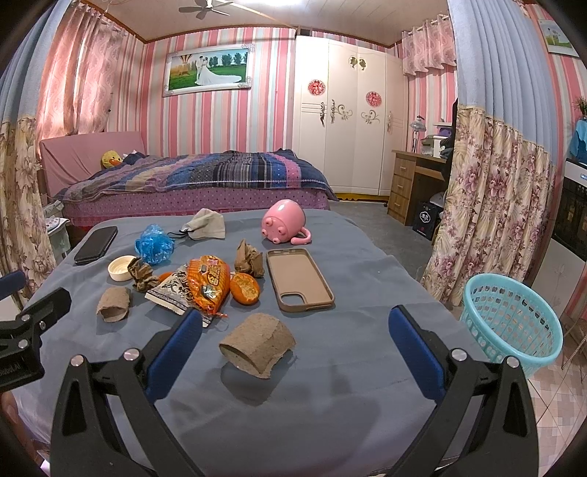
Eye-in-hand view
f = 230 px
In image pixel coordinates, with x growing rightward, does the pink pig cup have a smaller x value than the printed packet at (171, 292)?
no
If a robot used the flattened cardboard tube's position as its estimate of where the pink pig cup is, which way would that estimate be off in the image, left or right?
left
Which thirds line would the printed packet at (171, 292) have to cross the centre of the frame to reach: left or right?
right
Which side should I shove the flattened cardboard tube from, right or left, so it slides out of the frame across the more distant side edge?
left
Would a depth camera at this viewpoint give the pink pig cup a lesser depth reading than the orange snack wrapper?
no
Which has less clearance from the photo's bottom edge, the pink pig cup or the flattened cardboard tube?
the flattened cardboard tube
